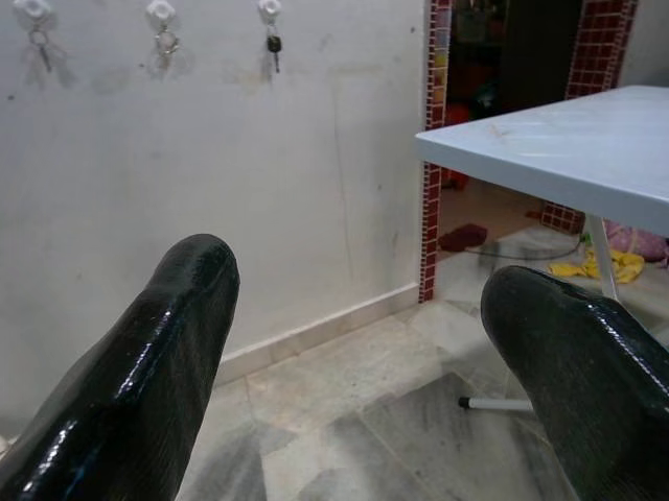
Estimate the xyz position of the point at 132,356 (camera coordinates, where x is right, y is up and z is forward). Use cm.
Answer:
(-3.0, -1.6, 6.1)

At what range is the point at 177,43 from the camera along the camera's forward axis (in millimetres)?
881

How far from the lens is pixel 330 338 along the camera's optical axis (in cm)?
138.0

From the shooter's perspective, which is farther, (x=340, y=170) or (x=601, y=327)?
(x=340, y=170)

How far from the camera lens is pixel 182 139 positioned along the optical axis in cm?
95.1

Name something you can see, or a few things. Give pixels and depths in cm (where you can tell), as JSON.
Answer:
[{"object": "dark key", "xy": [274, 45], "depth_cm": 96.6}, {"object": "key ring", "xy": [41, 43]}]

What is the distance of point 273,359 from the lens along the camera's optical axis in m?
1.290

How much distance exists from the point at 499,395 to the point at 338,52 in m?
0.990

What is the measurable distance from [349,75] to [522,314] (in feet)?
3.636

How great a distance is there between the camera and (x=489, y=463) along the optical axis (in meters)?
0.970

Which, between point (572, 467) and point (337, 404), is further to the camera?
point (337, 404)

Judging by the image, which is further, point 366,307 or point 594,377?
point 366,307

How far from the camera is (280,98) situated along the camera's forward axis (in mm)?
1030

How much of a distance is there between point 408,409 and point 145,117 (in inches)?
37.30

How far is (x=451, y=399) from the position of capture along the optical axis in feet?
3.737

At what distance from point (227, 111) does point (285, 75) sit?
0.167 meters

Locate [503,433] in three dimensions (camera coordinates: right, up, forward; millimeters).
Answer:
(405, -454, 1035)

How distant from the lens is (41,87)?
2.634 feet
